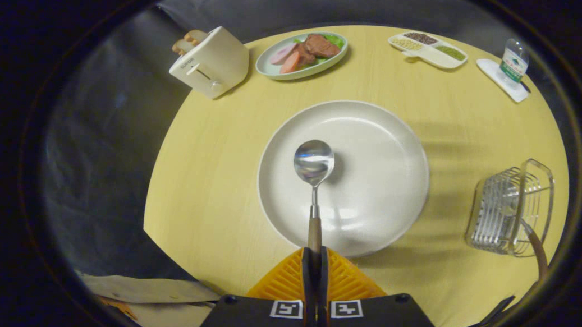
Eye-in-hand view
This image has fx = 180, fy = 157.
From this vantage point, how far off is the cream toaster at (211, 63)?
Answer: 12.0 inches
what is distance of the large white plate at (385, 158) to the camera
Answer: 7.8 inches
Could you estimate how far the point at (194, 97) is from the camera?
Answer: 20.2 inches
